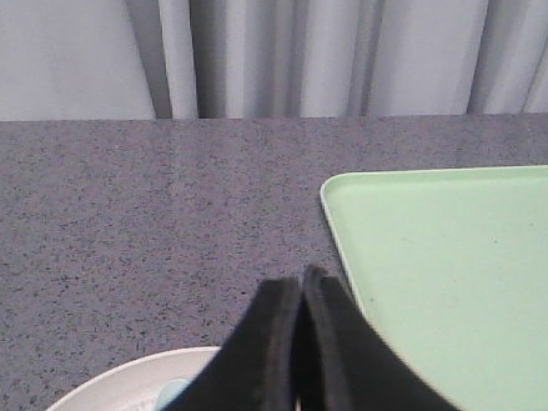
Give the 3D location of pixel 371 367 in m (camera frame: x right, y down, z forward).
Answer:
(0.013, 0.022, 0.084)

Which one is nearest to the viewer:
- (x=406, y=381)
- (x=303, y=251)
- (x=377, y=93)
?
(x=406, y=381)

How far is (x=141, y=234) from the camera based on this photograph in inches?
19.10

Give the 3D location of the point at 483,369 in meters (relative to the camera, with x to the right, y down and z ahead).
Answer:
(0.130, 0.101, 0.382)

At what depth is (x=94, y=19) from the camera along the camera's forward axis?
58.2 centimetres

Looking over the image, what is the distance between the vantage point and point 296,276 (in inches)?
17.69

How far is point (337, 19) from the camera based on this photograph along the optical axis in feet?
2.015

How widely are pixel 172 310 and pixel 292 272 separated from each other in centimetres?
9.1

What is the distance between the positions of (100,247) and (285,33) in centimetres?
30.5

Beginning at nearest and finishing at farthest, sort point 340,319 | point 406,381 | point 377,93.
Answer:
point 406,381, point 340,319, point 377,93

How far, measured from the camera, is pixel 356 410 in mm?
73

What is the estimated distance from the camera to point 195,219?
0.505m

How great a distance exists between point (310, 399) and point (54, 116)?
0.595 metres

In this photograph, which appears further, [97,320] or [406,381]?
[97,320]

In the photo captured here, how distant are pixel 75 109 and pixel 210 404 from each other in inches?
23.80

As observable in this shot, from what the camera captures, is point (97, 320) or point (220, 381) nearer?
point (220, 381)

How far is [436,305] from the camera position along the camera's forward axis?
426 mm

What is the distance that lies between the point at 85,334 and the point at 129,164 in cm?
20.8

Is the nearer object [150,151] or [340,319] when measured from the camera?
[340,319]

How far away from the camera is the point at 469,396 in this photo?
14.40 inches

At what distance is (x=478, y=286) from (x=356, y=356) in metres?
0.381

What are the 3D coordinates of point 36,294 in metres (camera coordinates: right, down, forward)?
(-0.160, 0.060, 0.427)

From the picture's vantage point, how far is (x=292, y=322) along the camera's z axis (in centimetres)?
10.3
